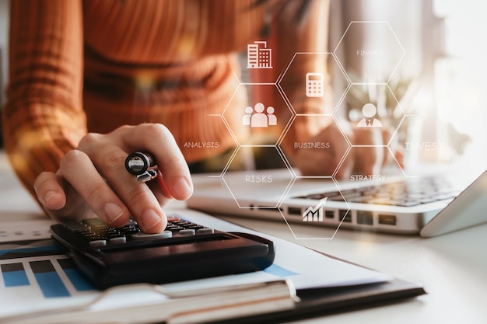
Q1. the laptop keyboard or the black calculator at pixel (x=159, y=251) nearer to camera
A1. black calculator

